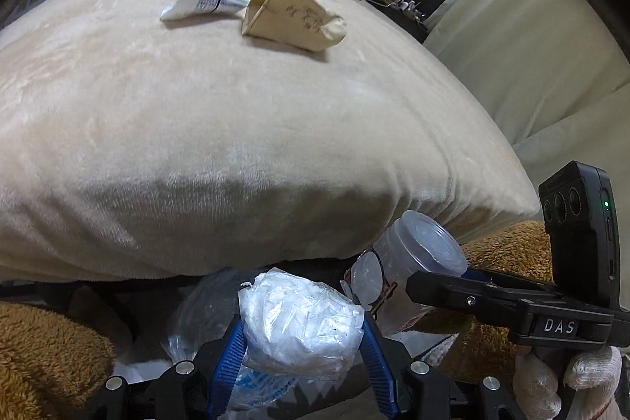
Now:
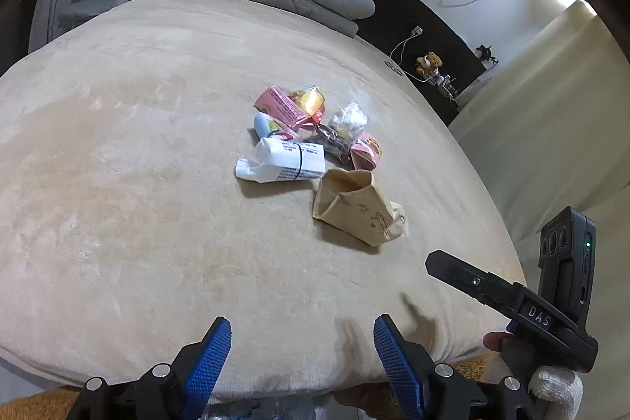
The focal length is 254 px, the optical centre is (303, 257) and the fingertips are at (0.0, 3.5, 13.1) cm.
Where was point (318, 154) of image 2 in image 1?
out of view
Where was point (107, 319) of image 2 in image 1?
[14, 129]
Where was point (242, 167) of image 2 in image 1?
[165, 11]
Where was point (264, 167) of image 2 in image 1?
out of view
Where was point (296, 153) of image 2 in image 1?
out of view
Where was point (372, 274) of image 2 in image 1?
[320, 75]
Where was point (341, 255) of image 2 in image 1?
[277, 57]
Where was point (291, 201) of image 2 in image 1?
[217, 27]
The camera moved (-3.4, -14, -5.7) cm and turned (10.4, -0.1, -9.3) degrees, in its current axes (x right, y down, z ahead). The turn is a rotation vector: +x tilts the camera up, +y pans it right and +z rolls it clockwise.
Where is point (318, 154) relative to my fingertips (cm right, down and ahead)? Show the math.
In image 1: out of view, so can't triangulate
Depth by eye ≈ 23.8 cm
Right of the camera ≈ 1.4 cm
Down from the camera ≈ -10.2 cm
Offset = (right, down, depth) - fingertips = (1.4, -10.2, 23.8) - (0.0, 3.5, 13.1) = (1.4, -13.7, 10.7) cm
Would closing now pinch that exact spot? no
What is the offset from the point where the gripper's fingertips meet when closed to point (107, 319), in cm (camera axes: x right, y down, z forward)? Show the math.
In image 1: (14, 129)
Lens distortion: too large to triangulate
Depth by eye ≈ 13.1 cm
Right of the camera ≈ -13.4 cm
Down from the camera ≈ 4.2 cm
Offset = (right, down, depth) - fingertips = (-13.4, 4.2, 13.1) - (0.0, 3.5, 13.1) = (-13.4, 0.7, 0.0) cm
Would closing now pinch that exact spot? no
